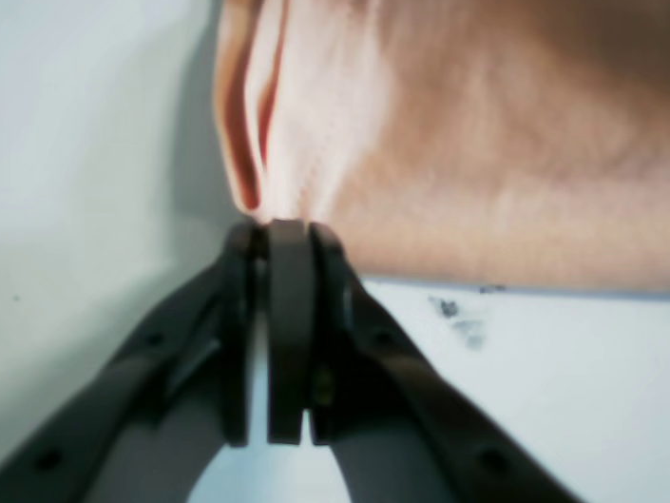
The spot at pixel (39, 324) sits 122 millimeters from the camera.
From the lens, the spot at pixel (666, 211) is about 143 millimeters away.
The distance between the camera and the spot at pixel (514, 364) comes out to 146 millimeters.
Seen from the camera, the spot at pixel (380, 249) lies at a depth of 131 millimeters.
The spot at pixel (161, 253) appears at a camera distance of 128 millimeters.
The distance between the lens and the spot at pixel (633, 261) is 140 millimeters.
The depth at the spot at pixel (170, 277) is 128 millimeters.
